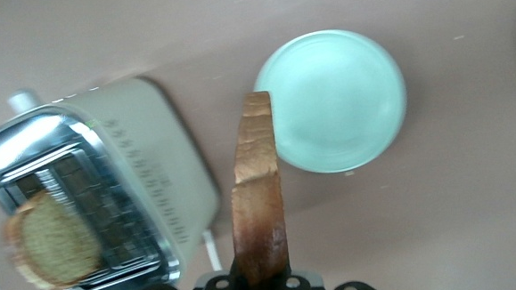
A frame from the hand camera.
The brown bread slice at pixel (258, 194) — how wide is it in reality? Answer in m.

0.017 m

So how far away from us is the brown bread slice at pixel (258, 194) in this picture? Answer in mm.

121 mm

